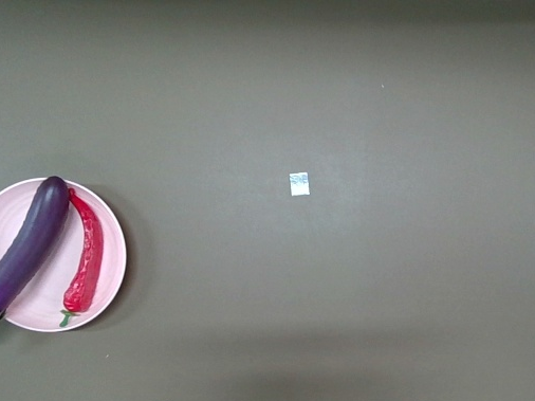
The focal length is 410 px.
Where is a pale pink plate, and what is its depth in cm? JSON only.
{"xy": [114, 254], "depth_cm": 53.7}
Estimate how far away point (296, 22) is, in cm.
54.1
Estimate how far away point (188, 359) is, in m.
0.56
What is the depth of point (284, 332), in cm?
55.6
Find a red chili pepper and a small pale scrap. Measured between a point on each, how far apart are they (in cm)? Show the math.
Red chili pepper: pixel (85, 265), depth ≈ 51.9 cm
Small pale scrap: pixel (299, 184), depth ≈ 54.9 cm
Gap across the image ≈ 29.3 cm
Depth gap = 54.9 - 51.9 = 3.0 cm
Total distance = √(gap across the image² + depth gap²) = √(29.3² + 3.0²) = 29.5 cm
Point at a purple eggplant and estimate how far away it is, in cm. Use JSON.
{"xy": [25, 249], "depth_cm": 48.9}
